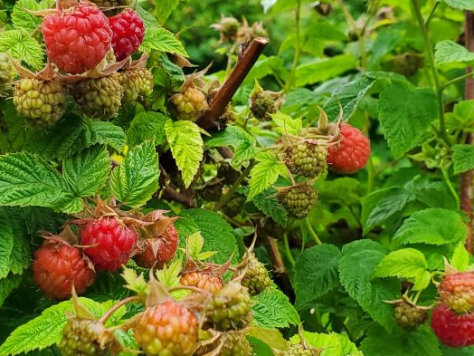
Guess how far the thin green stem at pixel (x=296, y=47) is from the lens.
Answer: 57.9cm.
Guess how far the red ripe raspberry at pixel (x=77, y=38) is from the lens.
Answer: 32.7cm.
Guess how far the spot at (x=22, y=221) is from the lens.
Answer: 36.4cm.
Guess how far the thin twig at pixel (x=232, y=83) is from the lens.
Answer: 41.7cm.
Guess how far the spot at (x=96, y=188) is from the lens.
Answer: 35.2cm.
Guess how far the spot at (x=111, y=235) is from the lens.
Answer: 33.3cm.
